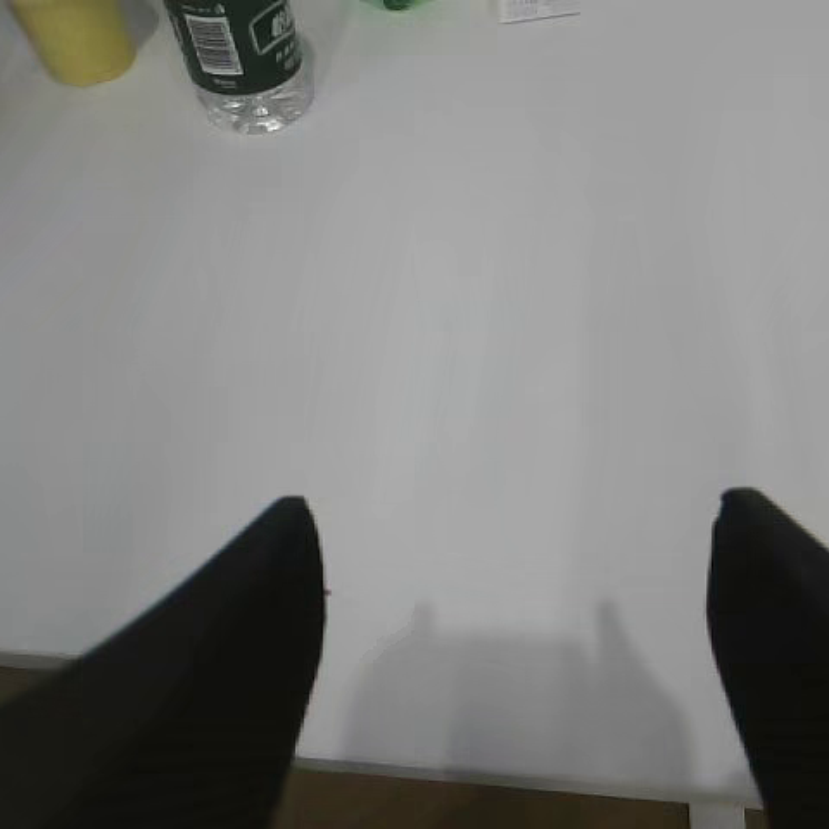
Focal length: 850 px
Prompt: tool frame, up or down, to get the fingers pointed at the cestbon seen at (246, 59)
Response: Up

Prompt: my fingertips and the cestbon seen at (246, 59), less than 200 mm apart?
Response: No

